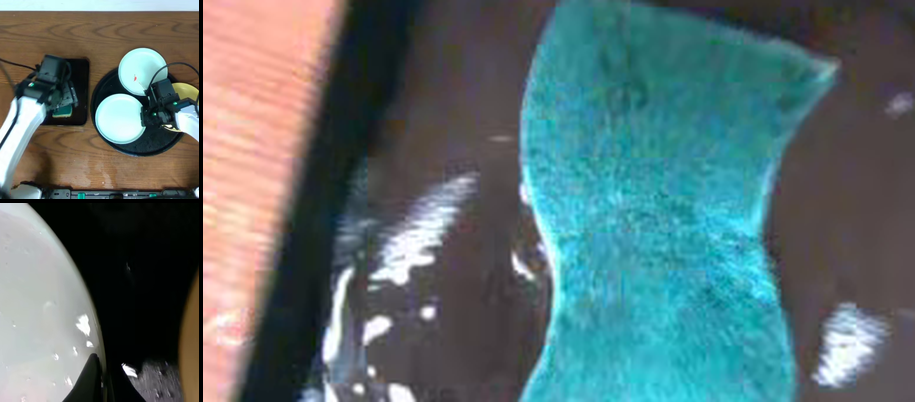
What depth would a depth sensor at the camera report for the teal sponge located at (661, 245) in centimeters? Tell me briefly.
Answer:
In this image, the depth of the teal sponge located at (661, 245) is roughly 20.8 centimeters.
What depth would a depth sensor at the camera report for the surface at (758, 153) in centimeters? Tell me briefly.
Answer:
In this image, the depth of the surface at (758, 153) is roughly 20.6 centimeters.
What depth would a depth sensor at the camera report for the surface at (580, 34) in centimeters? Tell me briefly.
Answer:
In this image, the depth of the surface at (580, 34) is roughly 21.1 centimeters.
What depth would a depth sensor at the camera report for the surface at (449, 203) in centimeters? Tell me briefly.
Answer:
In this image, the depth of the surface at (449, 203) is roughly 21.8 centimeters.
What depth would a depth sensor at the camera report for the surface at (709, 172) in centimeters? Tell me briefly.
Answer:
In this image, the depth of the surface at (709, 172) is roughly 20.6 centimeters.
